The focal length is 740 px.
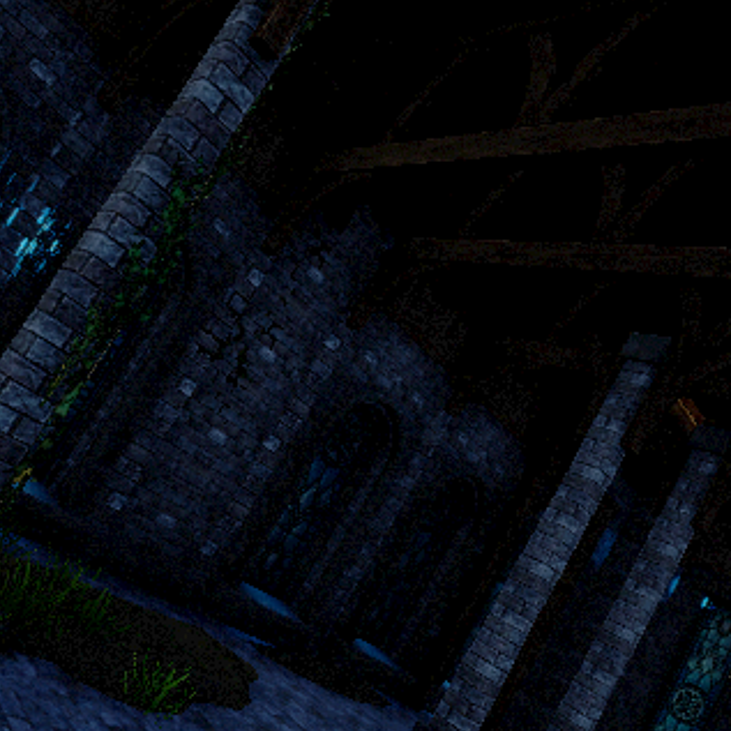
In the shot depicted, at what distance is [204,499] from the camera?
11.2m

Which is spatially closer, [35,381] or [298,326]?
[35,381]

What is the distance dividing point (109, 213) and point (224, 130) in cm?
125

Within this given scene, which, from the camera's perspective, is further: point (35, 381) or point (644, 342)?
point (644, 342)

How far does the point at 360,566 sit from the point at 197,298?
19.5 ft

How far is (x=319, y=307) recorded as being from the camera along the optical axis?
1205cm

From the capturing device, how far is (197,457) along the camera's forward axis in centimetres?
1105

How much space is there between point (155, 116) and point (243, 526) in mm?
6275

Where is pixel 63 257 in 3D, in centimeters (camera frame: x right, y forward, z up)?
(-385, 919, 134)

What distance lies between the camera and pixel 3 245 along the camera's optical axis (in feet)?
29.1

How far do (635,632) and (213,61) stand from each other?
11.2 m

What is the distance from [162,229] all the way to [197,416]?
5.15 m

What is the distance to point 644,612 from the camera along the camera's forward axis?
41.8 ft

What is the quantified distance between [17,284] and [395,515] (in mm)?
7839

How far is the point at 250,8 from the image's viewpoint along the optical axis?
6.50 meters

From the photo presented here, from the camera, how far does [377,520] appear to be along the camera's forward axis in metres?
13.5

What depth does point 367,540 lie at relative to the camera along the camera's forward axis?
13466 mm

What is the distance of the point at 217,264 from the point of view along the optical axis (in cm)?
1080

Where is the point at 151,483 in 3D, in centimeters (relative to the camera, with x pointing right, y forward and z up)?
(-322, 1063, -177)

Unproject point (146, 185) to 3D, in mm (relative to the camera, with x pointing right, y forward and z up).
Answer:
(-1833, 6100, 1462)
